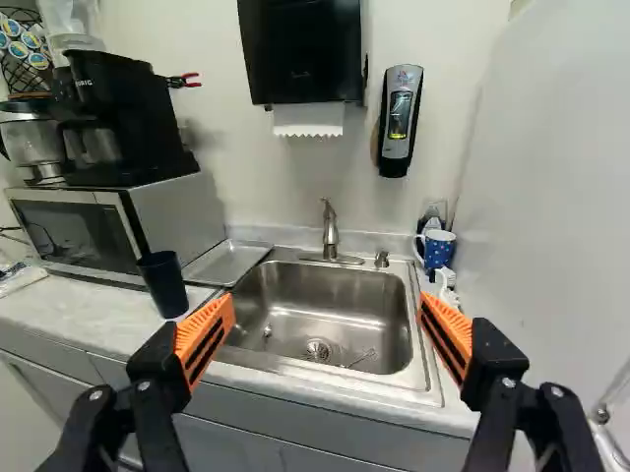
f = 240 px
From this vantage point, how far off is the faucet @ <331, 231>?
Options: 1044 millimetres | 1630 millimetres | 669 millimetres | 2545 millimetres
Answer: 669 millimetres
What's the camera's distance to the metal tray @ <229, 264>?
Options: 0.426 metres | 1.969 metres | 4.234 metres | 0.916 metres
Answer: 0.916 metres
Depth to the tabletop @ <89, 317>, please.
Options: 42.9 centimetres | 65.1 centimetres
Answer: 65.1 centimetres
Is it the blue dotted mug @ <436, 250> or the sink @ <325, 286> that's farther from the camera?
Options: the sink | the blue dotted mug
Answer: the sink
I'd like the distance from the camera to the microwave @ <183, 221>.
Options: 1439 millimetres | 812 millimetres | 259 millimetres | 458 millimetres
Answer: 812 millimetres
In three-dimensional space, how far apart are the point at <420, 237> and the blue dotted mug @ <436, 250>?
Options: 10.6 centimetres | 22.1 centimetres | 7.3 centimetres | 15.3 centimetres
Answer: 7.3 centimetres
